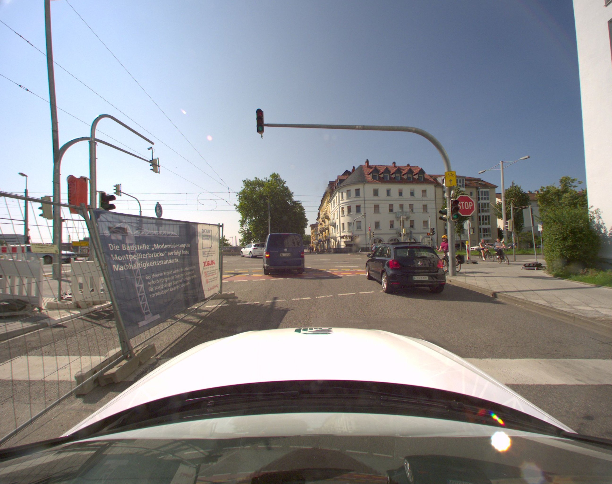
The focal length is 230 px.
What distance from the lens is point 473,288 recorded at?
7.09 meters

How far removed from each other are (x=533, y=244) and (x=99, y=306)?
55.1 feet

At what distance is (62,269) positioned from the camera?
5.23 meters

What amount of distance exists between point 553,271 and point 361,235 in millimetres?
38993

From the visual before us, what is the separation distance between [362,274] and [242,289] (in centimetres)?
580

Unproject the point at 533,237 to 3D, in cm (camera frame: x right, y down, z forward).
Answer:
(1090, -16, 1118)

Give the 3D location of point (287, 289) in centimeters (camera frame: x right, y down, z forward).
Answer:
(-73, 153, 728)

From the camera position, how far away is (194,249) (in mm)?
5032

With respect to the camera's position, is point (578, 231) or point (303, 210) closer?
point (578, 231)

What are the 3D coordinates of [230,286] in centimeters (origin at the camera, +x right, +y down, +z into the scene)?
(-269, 152, 772)

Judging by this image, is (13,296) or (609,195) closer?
(13,296)

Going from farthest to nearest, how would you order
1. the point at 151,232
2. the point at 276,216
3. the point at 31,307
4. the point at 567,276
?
the point at 276,216 → the point at 567,276 → the point at 31,307 → the point at 151,232

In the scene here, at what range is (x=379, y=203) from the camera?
48.1 meters

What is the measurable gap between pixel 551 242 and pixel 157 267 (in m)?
13.1

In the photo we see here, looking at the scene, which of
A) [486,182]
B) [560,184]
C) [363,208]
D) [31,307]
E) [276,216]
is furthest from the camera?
[486,182]

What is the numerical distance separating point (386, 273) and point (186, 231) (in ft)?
16.9

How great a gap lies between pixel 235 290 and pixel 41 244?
5288 millimetres

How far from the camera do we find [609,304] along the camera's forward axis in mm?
4709

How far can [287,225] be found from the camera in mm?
44859

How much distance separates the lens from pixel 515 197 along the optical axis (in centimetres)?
3614

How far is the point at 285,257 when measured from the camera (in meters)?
9.98

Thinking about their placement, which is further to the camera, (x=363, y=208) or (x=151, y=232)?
(x=363, y=208)

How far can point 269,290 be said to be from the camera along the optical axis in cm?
710
